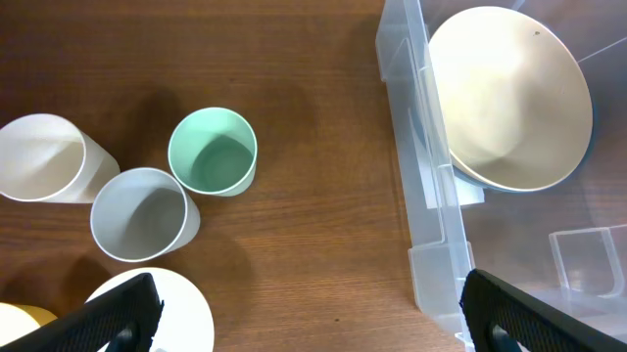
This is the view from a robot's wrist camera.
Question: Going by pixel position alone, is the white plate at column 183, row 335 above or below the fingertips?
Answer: The white plate at column 183, row 335 appears below the fingertips in the photo.

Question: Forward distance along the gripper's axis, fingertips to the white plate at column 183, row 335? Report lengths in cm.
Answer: 13.6 centimeters forward.

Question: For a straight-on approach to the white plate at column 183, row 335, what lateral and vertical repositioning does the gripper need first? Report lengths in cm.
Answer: Shift 12.7 centimeters left and 20.2 centimeters down.

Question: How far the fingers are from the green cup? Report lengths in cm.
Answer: It measures 28.3 centimeters.

